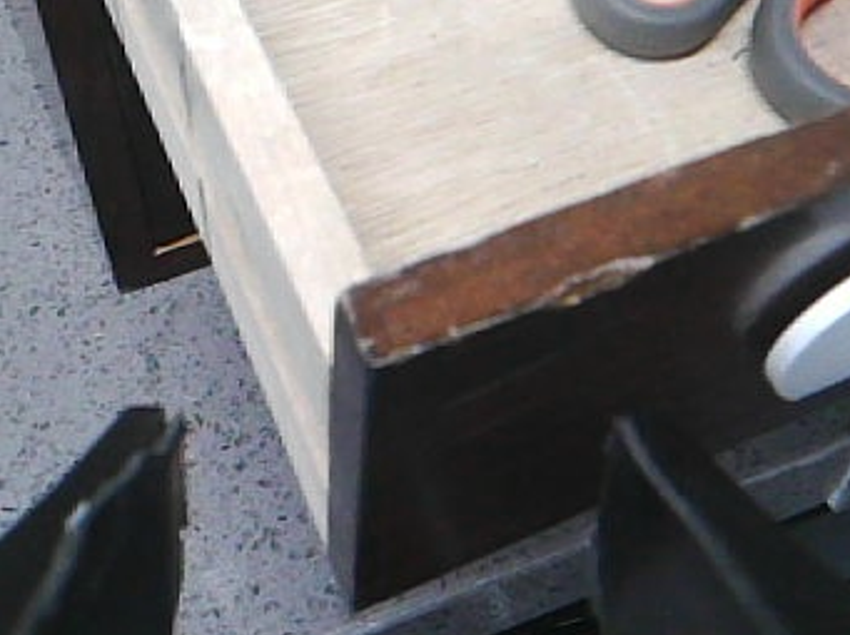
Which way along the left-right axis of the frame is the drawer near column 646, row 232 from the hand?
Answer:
right
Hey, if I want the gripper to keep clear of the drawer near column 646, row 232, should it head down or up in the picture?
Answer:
down
